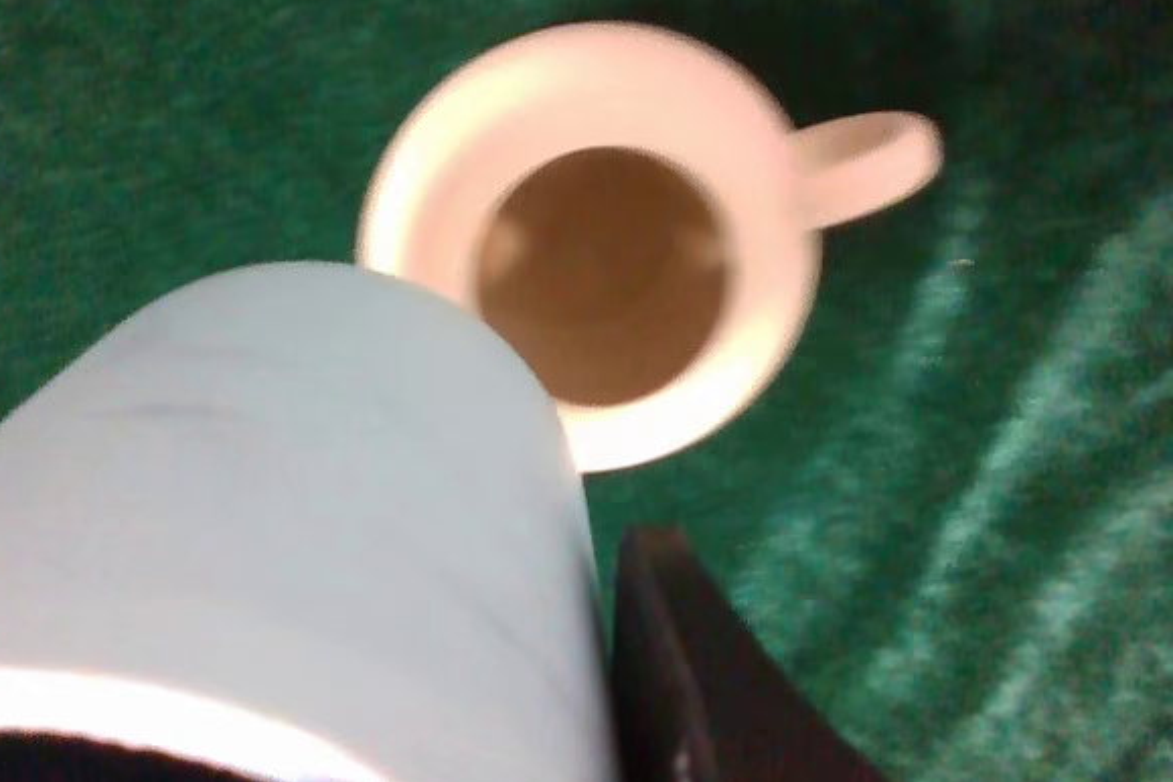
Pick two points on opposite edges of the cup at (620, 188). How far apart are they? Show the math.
Actual span: about 8.2 cm
Endpoints: (467, 66), (799, 331)
Span in the image = sqrt((799 - 467)^2 + (331 - 66)^2) = 425 px
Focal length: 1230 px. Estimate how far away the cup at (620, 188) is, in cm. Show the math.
Distance from the camera = focal length * actual span / span in the image = 1230 * 8.2 / 425 = 23.7 cm
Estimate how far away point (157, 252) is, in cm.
28.5
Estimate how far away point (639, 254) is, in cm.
24.2
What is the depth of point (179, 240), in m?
0.28
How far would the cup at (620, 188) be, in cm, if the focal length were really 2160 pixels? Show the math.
Distance from the camera = focal length * actual span / span in the image = 2160 * 8.2 / 425 = 41.7 cm
